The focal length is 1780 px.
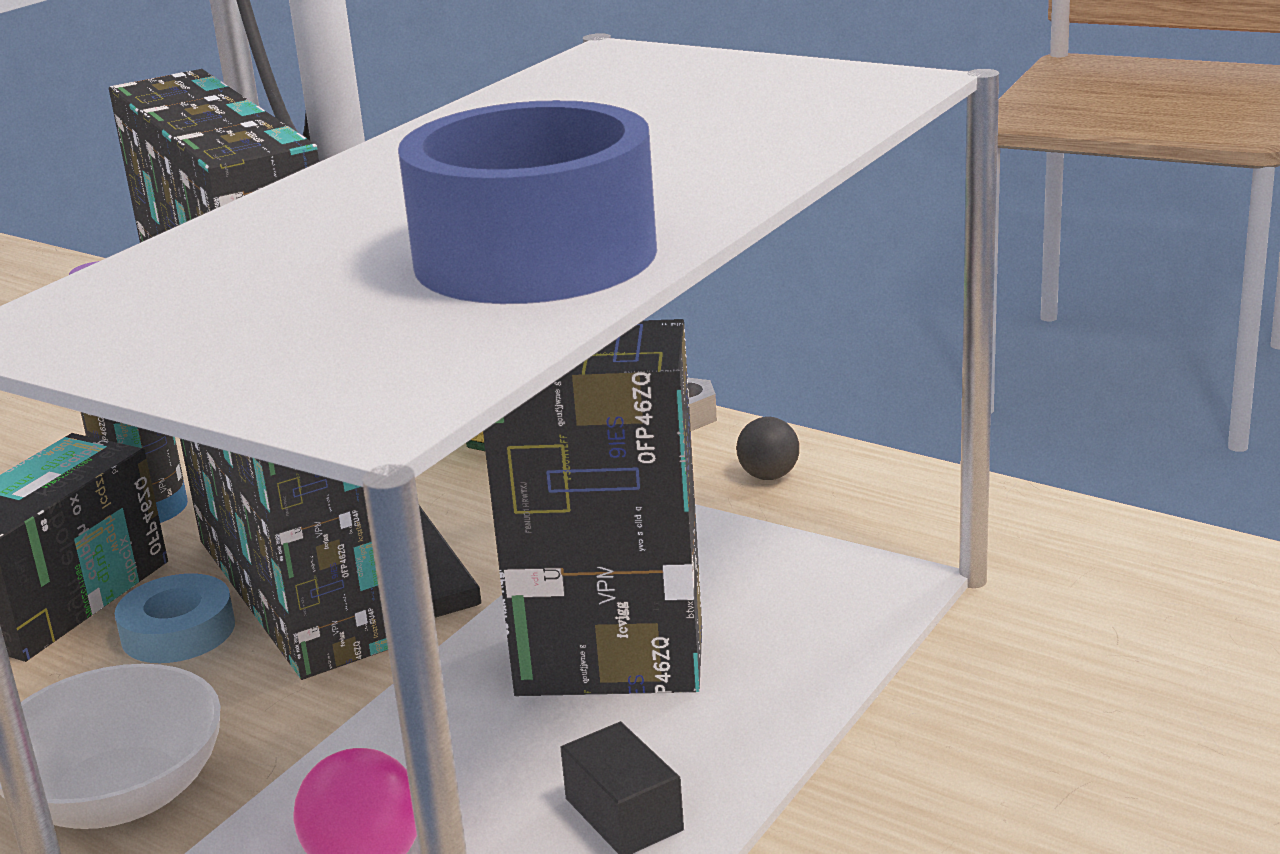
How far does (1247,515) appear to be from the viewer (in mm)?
2438

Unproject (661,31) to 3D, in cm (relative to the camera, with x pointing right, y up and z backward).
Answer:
(6.1, 111.4, -502.7)

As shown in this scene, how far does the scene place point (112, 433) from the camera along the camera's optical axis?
109.3cm

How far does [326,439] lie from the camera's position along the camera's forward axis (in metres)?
0.557

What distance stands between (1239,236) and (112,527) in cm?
275.8

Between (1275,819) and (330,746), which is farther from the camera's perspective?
(330,746)

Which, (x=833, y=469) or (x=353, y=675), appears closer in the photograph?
(x=353, y=675)

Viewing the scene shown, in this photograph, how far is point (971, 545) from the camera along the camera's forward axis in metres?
0.983

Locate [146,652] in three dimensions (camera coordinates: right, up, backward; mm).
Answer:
(-271, -124, -980)

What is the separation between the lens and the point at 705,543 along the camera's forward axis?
1.047 metres

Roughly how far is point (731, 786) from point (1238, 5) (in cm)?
221.5

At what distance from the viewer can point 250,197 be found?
77.6 cm

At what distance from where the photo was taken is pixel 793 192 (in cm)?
73.5

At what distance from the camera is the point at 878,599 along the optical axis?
980mm

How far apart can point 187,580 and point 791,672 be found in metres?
0.354

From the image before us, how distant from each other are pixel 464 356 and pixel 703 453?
1.856 ft

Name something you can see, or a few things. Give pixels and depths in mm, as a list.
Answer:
- box (601, 524): 871 mm

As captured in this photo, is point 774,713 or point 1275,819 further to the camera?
point 774,713
